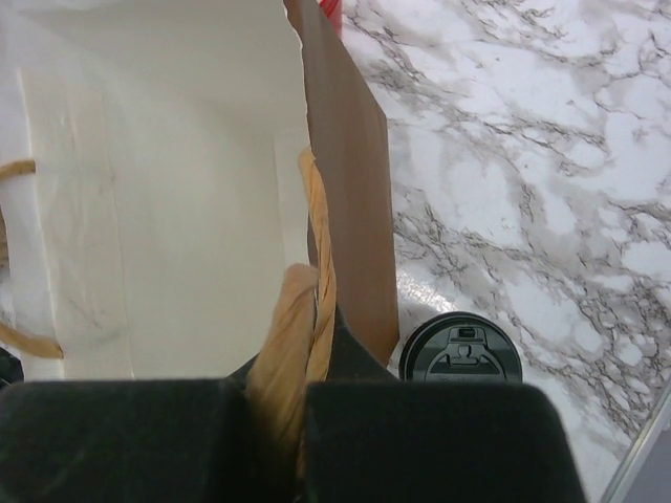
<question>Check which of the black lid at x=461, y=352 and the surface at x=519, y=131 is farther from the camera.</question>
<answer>My answer is the surface at x=519, y=131.</answer>
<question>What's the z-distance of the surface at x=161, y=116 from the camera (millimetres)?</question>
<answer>It's 164 mm away.</answer>
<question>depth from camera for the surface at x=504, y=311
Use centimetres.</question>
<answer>About 41.7 cm from the camera.</answer>
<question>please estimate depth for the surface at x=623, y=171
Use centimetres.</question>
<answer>Somewhere near 42.5 cm.</answer>
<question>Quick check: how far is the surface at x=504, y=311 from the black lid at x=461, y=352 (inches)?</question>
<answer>My estimate is 5.6 in.</answer>
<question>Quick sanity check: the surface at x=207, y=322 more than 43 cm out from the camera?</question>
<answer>no</answer>
